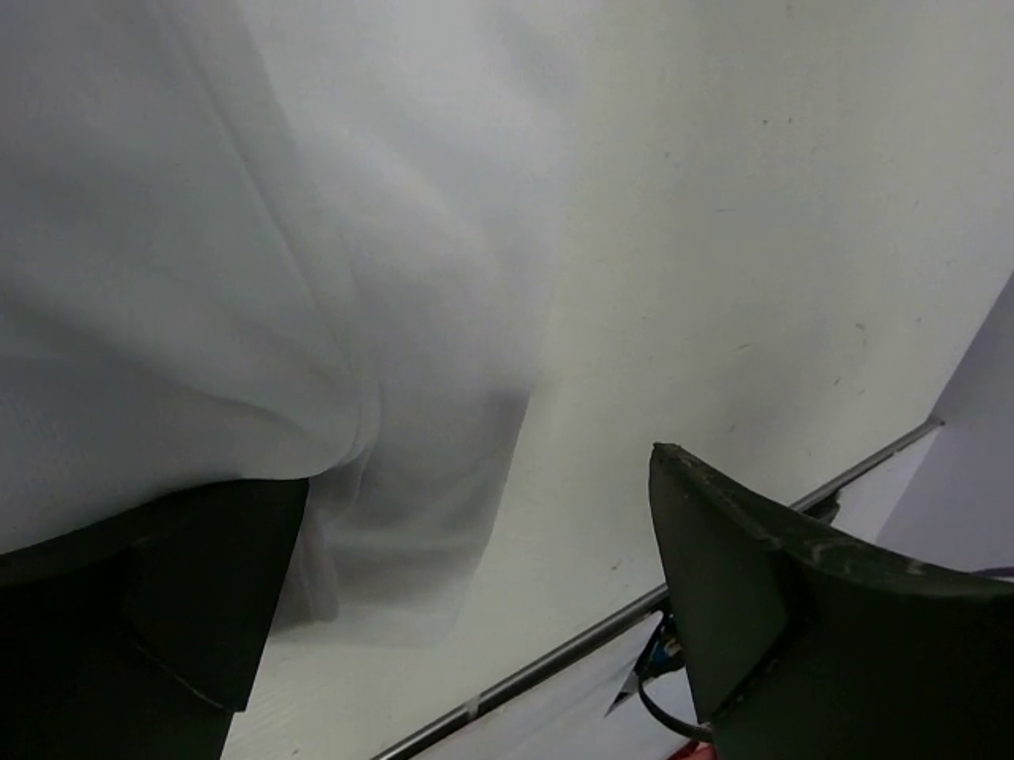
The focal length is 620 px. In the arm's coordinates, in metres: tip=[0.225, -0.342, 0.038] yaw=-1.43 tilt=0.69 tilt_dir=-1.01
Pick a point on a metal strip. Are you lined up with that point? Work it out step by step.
Metal strip: at (599, 634)
Going straight down, the gripper lands at: (416, 402)
Error right in the picture ≈ 0.095 m
Error up in the picture ≈ -0.195 m
Picture right, in the arm's axes = (cos(yaw), sin(yaw)) = (cos(-1.43), sin(-1.43)) = (0.140, -0.990)
Picture up, in the arm's axes = (-sin(yaw), cos(yaw)) = (0.990, 0.140)
Move = error right · picture right + error up · picture up = 0.095 · (0.140, -0.990) + (-0.195) · (0.990, 0.140) = (-0.180, -0.121) m
Target = tip + move = (0.225, -0.342) + (-0.180, -0.121) = (0.045, -0.463) m
Distance to move = √((-0.180)² + (-0.121)²) = 0.217 m
Lined up (within 0.02 m)? 0.217 ≥ 0.02, so no
